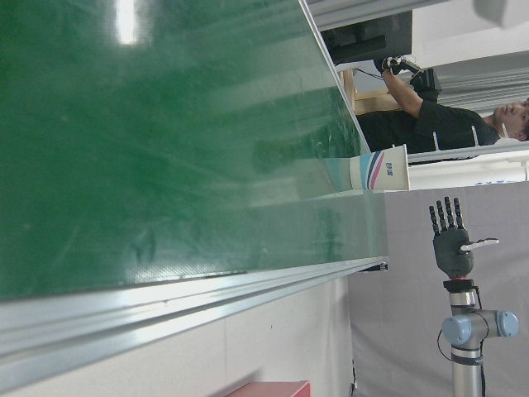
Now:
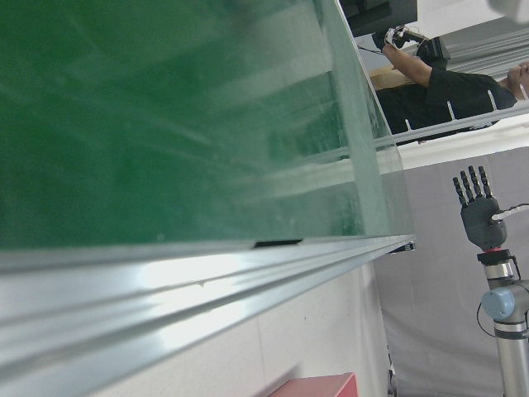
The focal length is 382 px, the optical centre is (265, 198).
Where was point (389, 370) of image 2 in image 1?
[351, 384]
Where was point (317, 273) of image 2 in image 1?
[261, 295]
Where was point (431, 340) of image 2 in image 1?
[395, 358]
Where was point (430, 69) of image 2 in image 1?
[421, 100]
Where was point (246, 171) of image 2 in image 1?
[208, 221]
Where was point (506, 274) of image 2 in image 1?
[468, 302]
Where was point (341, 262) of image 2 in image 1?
[288, 285]
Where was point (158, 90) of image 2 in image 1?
[149, 174]
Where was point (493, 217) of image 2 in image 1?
[462, 248]
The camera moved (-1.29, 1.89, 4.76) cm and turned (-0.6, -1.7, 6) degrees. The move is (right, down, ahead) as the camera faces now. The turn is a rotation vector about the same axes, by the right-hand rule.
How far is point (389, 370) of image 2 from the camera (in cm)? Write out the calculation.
Same point in image 1: (351, 384)
Lens distortion: small
Without the rotation = (351, 384) rotated by (0.6, 1.7, -6) degrees = (381, 370)
Parallax in x = 381 − 389 = -8 px, too small to triangulate
Estimated depth ≈ 147.6 cm
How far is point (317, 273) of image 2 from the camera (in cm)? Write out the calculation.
Same point in image 1: (261, 295)
Lens distortion: small
Without the rotation = (261, 295) rotated by (0.6, 1.7, -6) degrees = (282, 290)
Parallax in x = 282 − 317 = -35 px
Pixels from centre = 282 − 265 = 17 px
Depth = (focal length × move right − pixels from centre × move ahead) ÷ parallax = (382 × (-1.29) − 17 × 4.76) ÷ (-35) = (-492.78 − 80.92) ÷ (-35) = -573.7 ÷ (-35) = 16.4 cm
